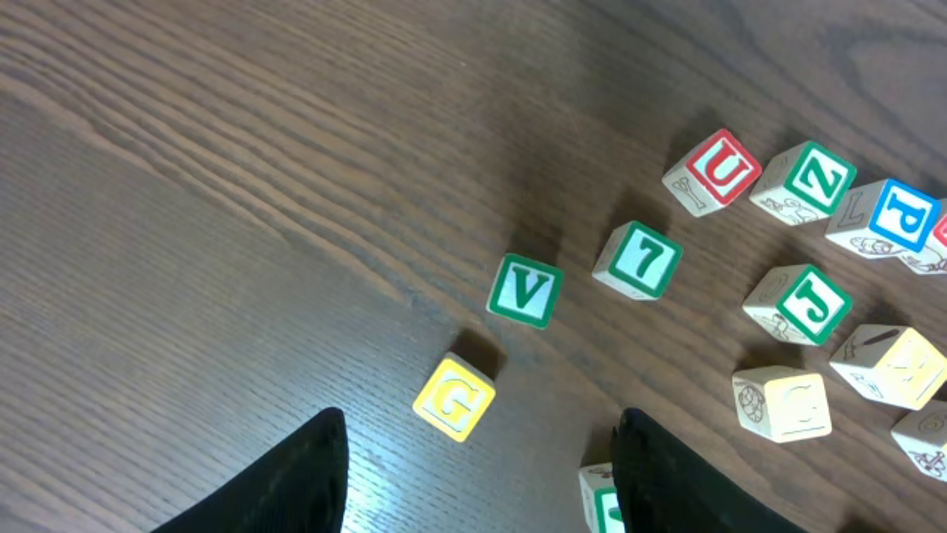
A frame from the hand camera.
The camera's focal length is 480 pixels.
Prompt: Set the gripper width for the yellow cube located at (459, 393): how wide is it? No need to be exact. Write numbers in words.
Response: Three centimetres.

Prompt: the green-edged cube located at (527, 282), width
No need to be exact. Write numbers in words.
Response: Three centimetres.

